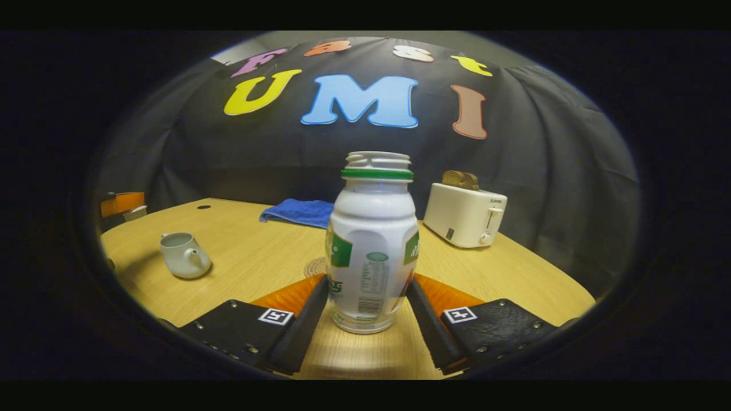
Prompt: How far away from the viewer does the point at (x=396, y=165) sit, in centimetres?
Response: ~9.7 centimetres.

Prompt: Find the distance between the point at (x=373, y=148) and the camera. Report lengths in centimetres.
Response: ~51.9 centimetres.

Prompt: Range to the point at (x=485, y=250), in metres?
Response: ~0.344 metres.

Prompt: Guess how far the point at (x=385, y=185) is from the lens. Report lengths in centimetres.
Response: ~9.8 centimetres.

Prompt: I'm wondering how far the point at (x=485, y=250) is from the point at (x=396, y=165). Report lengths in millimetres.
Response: ~370 millimetres.

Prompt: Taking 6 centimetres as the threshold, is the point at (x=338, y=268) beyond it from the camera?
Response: Yes.

